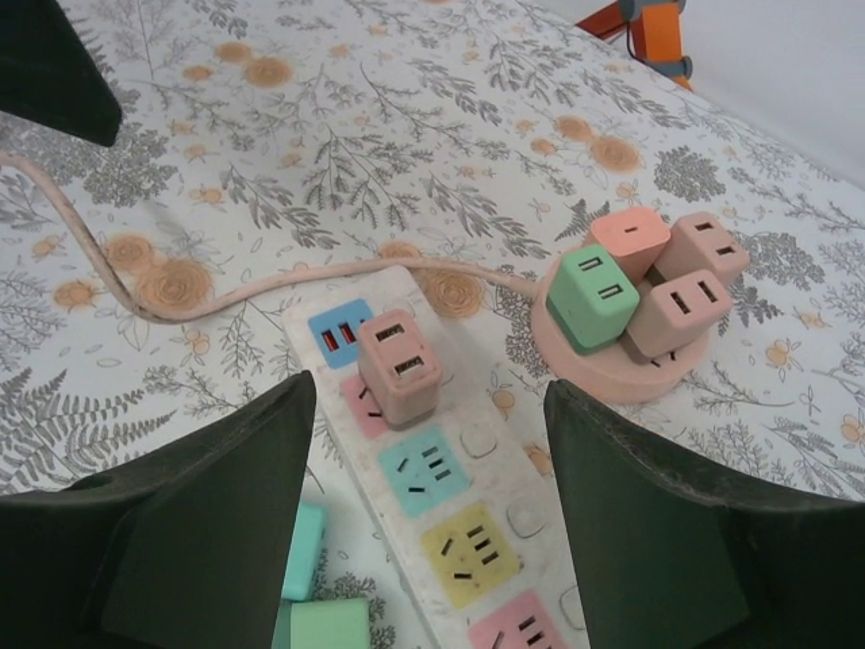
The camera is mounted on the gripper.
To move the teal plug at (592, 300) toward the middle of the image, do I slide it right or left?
Left.
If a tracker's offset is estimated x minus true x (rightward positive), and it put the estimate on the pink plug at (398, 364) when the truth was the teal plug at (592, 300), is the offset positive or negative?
Negative.
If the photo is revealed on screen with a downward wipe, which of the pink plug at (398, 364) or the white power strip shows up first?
The pink plug.
